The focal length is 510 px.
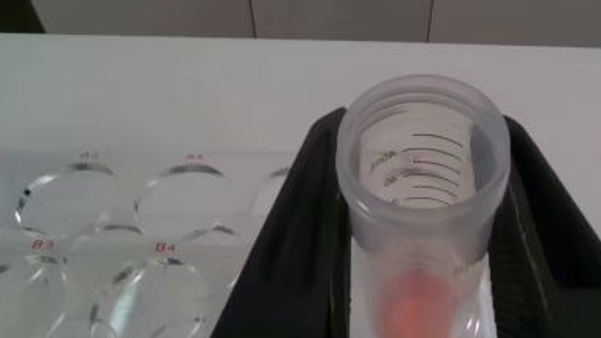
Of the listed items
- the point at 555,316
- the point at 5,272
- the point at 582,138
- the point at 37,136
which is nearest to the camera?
the point at 555,316

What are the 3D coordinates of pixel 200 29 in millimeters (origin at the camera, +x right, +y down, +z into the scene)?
(-210, -298, 1106)

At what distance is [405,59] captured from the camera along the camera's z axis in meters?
0.32

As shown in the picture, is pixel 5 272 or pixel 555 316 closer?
pixel 555 316

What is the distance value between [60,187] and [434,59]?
0.750ft

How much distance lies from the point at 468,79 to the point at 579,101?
65 millimetres

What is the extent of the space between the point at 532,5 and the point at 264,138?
2.688 ft

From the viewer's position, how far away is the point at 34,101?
12.29 inches

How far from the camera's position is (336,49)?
1.080 ft

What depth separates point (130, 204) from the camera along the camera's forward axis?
0.547 feet

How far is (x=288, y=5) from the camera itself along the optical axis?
1.09 meters

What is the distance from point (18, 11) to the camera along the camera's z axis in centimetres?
195.0

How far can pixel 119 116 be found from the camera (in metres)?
0.30

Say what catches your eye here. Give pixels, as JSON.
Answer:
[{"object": "rack", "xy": [56, 259]}]

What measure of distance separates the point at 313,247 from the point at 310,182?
1.7 centimetres

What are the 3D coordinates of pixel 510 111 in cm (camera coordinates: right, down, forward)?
(12.0, -3.3, 27.9)

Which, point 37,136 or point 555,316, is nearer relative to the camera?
point 555,316

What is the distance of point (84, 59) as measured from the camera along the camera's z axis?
1.107 feet
